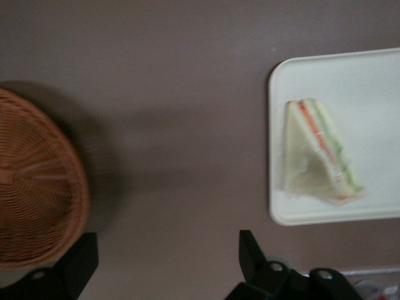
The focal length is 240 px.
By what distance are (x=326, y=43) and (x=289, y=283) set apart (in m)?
0.338

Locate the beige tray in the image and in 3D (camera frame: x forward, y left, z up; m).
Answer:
(375,87), at (0.347, -0.251, 0.094)

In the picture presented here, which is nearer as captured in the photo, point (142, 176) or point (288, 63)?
point (288, 63)

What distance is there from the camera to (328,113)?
359 millimetres

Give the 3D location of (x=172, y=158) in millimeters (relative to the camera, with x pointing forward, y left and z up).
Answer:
(385, 47, -9)

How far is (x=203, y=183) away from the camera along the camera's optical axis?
1.301ft

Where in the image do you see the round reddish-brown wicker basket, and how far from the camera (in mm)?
(31, 187), 386 mm

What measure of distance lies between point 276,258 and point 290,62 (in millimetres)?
336

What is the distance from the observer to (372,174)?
38.6 cm

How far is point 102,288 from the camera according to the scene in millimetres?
466

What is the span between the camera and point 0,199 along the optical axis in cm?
39.1

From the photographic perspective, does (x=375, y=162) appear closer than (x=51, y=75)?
No

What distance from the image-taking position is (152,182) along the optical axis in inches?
15.64

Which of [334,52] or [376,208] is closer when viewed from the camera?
[334,52]

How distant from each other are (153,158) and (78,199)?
0.122 metres

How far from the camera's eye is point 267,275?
0.330 ft

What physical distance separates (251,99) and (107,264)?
391 mm

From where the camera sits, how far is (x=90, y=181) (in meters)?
0.397

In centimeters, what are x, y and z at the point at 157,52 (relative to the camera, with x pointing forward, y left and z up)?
(33.8, 6.2, 14.1)

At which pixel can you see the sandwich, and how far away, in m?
[319, 156], 0.378 m
